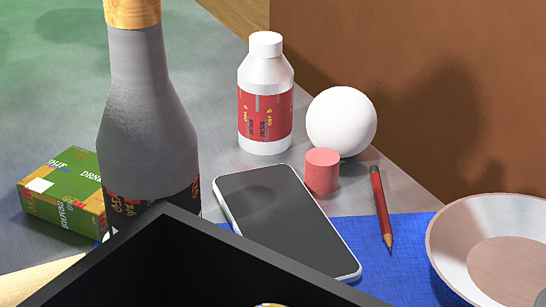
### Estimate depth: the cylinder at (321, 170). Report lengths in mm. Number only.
579

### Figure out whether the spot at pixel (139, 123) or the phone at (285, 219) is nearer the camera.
spot at pixel (139, 123)

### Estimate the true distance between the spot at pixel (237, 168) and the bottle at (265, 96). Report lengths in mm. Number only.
71

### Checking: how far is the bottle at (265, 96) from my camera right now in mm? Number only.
609

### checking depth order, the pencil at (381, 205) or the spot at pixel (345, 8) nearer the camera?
pencil at (381, 205)

